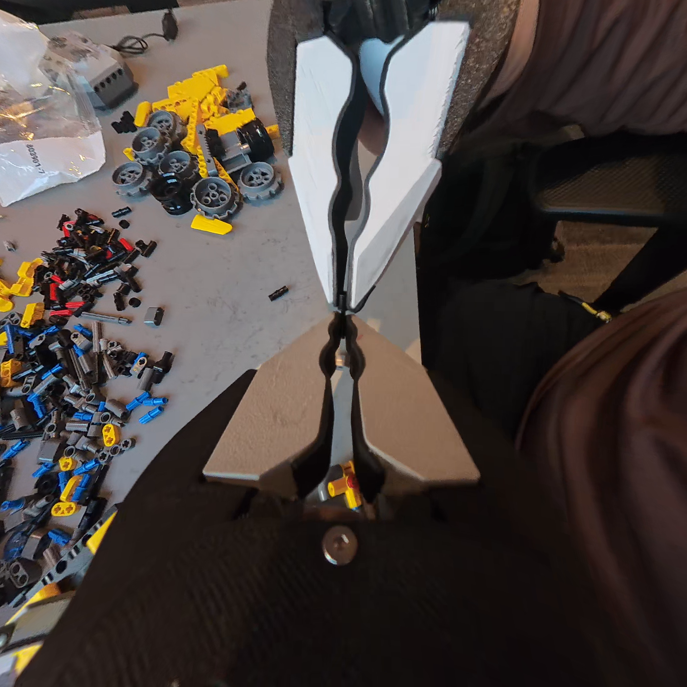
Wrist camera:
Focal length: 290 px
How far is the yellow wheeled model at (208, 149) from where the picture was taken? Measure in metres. approximately 0.264 m
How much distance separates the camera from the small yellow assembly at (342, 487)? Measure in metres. approximately 0.159 m
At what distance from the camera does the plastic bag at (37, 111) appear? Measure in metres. approximately 0.291 m
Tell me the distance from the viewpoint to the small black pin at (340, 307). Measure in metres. approximately 0.135 m
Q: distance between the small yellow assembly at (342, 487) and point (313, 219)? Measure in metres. approximately 0.138 m
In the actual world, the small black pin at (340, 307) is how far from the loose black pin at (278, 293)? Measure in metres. approximately 0.102 m
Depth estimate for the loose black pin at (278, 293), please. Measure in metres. approximately 0.223 m
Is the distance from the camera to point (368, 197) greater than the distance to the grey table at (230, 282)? nope
